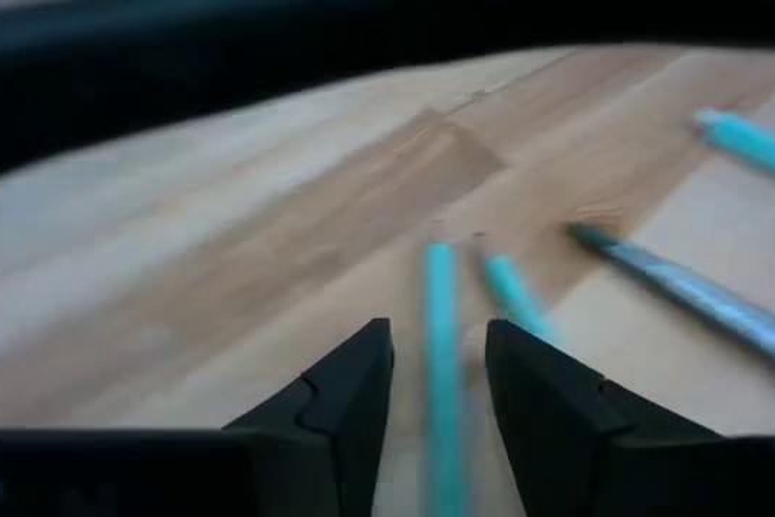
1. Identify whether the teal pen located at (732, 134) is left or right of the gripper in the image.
Right!
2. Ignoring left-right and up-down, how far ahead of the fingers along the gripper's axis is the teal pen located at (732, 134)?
Roughly 5 cm ahead of the tips.
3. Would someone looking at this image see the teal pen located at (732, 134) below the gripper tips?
No.
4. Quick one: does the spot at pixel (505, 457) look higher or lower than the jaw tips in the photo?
The spot at pixel (505, 457) is lower in the photo.
